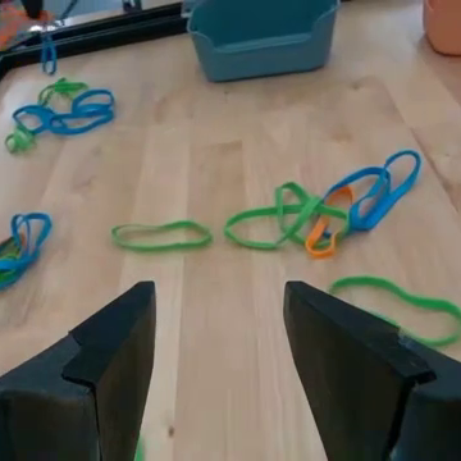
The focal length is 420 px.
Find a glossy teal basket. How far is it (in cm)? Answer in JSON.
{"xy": [252, 49], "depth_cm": 42.6}
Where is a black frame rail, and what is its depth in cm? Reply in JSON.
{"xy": [142, 26], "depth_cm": 59.4}
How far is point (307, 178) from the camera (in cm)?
32.9
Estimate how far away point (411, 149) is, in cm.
32.7
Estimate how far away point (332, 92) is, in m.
0.41
